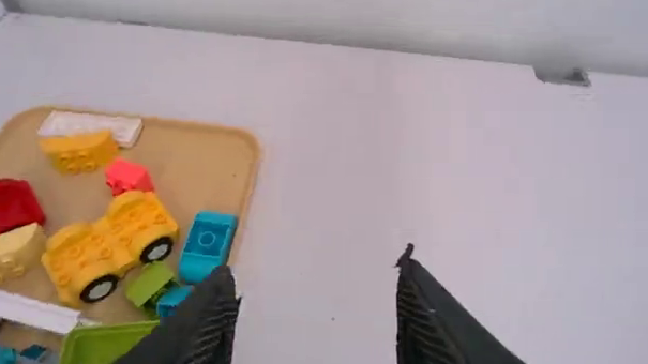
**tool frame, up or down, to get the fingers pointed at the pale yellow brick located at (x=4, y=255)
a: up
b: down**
b: down

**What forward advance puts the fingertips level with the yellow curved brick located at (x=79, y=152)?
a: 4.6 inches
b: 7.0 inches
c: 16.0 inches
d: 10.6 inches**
d: 10.6 inches

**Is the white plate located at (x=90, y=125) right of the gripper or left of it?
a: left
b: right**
a: left

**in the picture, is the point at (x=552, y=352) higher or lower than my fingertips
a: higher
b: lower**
b: lower

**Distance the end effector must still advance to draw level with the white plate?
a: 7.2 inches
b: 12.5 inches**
b: 12.5 inches

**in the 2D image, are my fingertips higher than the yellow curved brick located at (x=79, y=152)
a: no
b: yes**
a: no

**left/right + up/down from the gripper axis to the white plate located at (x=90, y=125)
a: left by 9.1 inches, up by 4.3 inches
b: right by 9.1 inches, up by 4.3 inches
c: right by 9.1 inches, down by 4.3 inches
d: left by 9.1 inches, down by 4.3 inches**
d: left by 9.1 inches, down by 4.3 inches

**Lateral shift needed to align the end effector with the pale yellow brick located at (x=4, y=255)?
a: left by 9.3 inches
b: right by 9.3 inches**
a: left by 9.3 inches

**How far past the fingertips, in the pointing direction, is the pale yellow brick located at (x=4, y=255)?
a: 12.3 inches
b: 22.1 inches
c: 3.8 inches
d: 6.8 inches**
d: 6.8 inches

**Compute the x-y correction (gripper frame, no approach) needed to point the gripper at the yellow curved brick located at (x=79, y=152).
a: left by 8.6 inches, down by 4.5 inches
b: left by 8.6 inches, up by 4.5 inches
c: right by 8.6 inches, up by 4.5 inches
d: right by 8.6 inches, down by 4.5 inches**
a: left by 8.6 inches, down by 4.5 inches

